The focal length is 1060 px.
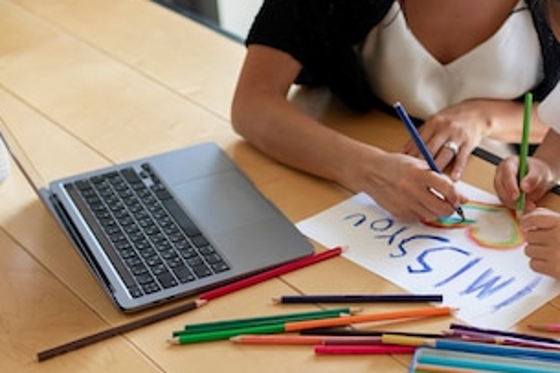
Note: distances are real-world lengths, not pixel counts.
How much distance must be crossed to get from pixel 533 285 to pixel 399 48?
0.55 meters

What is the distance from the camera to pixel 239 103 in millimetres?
1556

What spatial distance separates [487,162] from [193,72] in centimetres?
58

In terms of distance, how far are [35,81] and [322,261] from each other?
773 mm

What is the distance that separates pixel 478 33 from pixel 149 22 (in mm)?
696

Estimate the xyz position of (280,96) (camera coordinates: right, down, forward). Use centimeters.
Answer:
(0, -13, 156)

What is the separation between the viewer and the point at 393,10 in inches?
62.5

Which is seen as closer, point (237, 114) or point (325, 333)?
point (325, 333)

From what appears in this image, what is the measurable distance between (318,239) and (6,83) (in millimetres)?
760

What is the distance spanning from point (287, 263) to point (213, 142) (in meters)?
0.36

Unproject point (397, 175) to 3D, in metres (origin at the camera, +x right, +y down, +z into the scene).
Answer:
(0.15, -0.01, 1.33)

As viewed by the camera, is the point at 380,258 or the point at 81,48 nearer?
the point at 380,258

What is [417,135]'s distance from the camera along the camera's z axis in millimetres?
1402

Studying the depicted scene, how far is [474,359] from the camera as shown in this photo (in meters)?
1.03

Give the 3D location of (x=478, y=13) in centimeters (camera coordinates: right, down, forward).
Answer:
(30, -26, 158)

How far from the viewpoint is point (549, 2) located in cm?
119

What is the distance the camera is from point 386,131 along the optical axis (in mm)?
1555

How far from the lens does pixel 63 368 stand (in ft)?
3.73

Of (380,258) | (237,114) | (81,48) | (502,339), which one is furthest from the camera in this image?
(81,48)

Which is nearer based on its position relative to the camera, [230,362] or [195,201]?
[230,362]

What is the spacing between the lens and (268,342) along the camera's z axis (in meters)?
1.12

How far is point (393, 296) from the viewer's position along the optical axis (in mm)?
1163

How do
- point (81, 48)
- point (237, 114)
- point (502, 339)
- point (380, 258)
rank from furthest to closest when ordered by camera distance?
point (81, 48) > point (237, 114) > point (380, 258) > point (502, 339)
